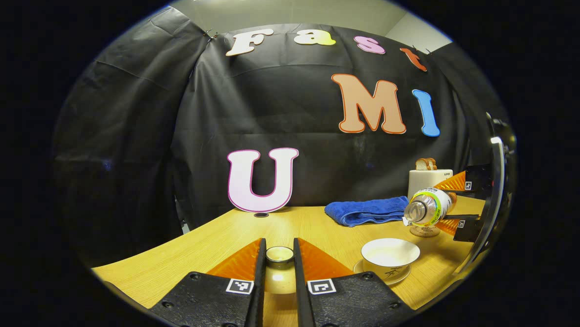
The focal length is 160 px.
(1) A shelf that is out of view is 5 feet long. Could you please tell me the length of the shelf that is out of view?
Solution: The shelf is 5 feet long.
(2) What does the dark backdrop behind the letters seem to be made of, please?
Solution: It seems to be made of black fabric.
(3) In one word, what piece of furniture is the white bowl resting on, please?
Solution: Table
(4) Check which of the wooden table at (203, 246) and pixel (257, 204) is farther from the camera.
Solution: pixel (257, 204)
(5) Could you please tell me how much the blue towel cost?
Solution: Can't tell from the photo.
